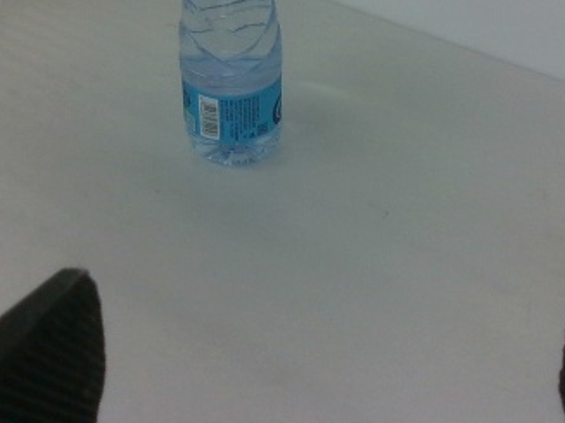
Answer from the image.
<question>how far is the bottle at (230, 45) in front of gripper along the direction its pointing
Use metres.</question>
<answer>Roughly 0.344 m.</answer>
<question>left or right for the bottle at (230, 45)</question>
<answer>Left, judging by the image.</answer>
